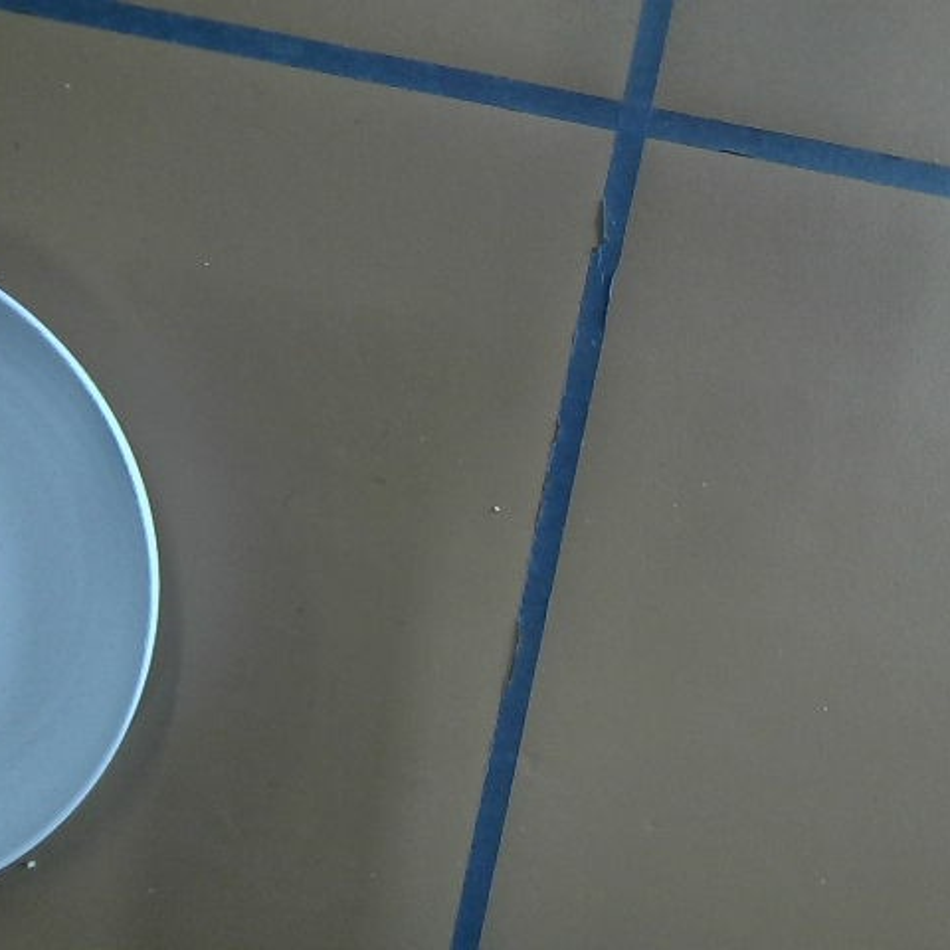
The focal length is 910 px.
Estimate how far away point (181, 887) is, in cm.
33.2
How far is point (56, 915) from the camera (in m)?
0.33
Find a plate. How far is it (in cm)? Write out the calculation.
Location: (32, 523)
Opposite edges: (34, 319), (34, 846)
Size in pixels = 846 - 319 = 527 px
Real size ≈ 17.8 cm
Distance = focal length · real size / size in pixels = 910 · 17.8 / 527 = 30.7 cm
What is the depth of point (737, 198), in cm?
31.4
